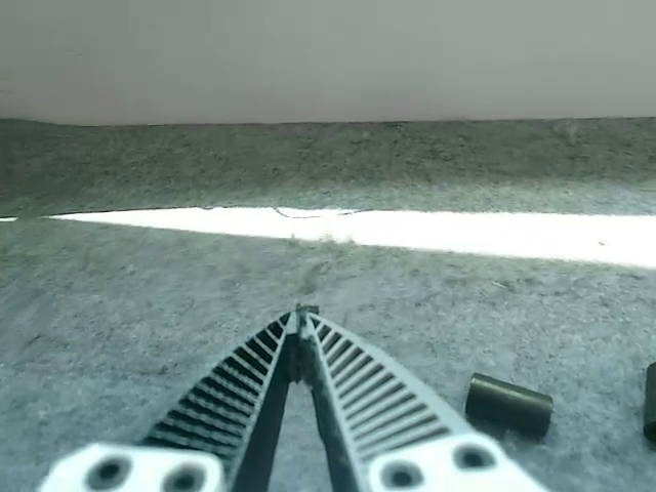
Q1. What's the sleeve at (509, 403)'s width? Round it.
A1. I'd put it at 2 centimeters.

